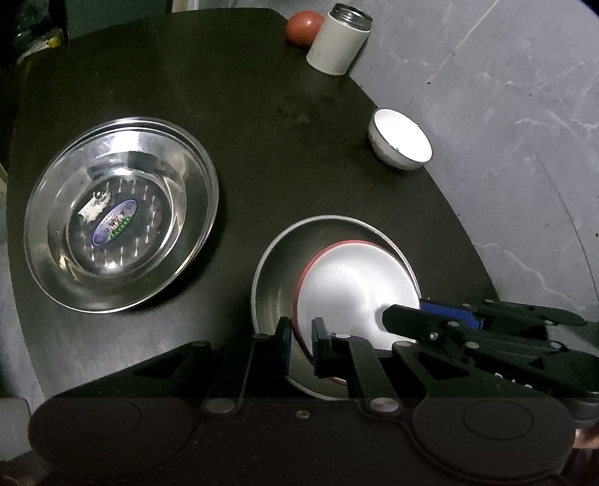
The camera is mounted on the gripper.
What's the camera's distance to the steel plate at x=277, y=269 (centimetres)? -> 16.3 centimetres
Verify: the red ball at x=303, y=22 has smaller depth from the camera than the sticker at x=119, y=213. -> No
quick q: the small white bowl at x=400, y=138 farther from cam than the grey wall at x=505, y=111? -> Yes
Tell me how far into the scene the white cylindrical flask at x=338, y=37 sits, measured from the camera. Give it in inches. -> 11.3 inches
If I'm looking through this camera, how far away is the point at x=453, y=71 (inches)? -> 9.5 inches
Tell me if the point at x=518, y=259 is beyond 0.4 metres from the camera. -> No
